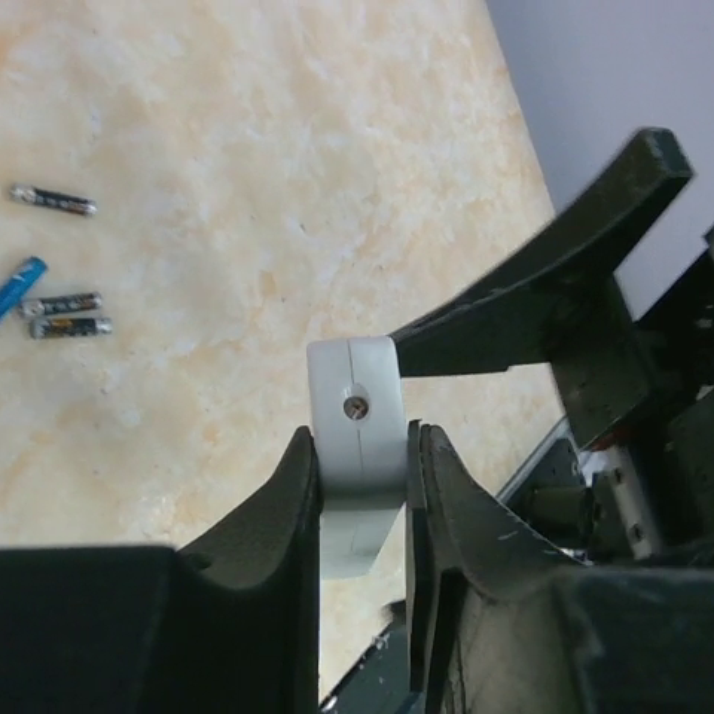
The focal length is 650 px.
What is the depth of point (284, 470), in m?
0.12
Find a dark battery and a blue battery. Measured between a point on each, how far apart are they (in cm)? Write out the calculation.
Dark battery: pixel (48, 327), depth ≈ 34.1 cm
Blue battery: pixel (5, 301), depth ≈ 32.6 cm
Difference in the image plane ≈ 2.0 cm
Depth difference = 34.1 - 32.6 = 1.5 cm
Straight-line distance = sqrt(difference in the image plane^2 + depth difference^2) = sqrt(2.0^2 + 1.5^2) = 2.5 cm
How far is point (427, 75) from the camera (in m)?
0.61
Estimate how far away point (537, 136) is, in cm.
78.9
